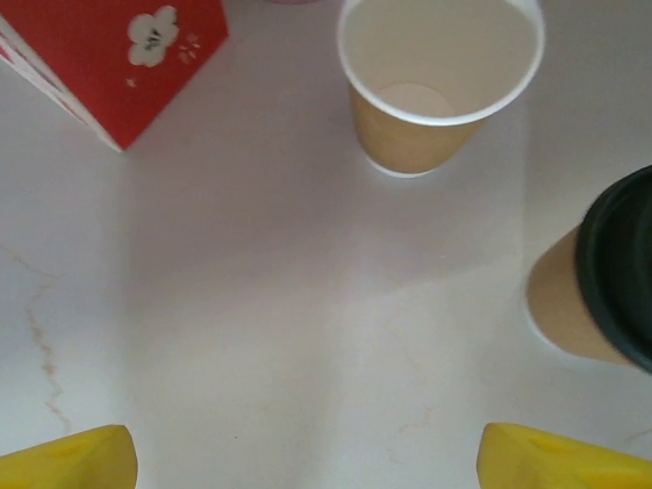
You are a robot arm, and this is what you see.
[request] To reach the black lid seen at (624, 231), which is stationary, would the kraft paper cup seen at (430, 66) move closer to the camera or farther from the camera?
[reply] closer
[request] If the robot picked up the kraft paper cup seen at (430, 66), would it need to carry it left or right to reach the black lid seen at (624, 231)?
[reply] right
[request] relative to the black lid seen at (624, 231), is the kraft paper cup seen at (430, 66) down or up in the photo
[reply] up
